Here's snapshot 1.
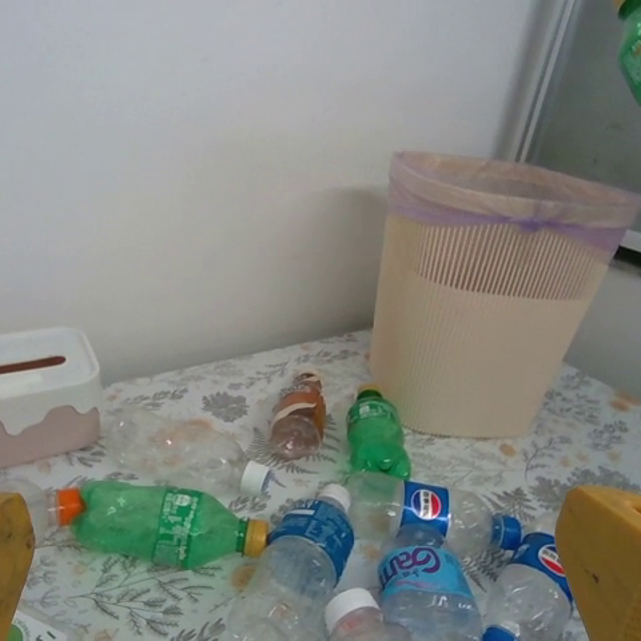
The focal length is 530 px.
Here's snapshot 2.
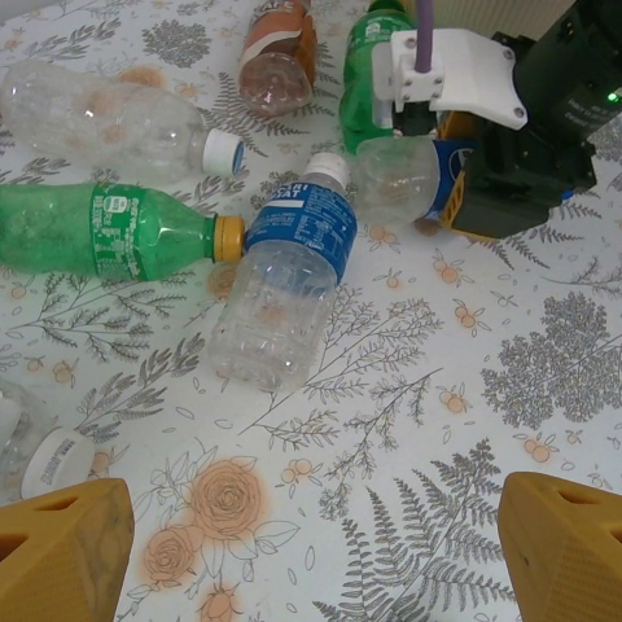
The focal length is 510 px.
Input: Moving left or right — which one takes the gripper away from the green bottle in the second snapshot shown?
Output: Right.
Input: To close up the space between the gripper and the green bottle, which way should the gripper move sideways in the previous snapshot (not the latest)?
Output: Left.
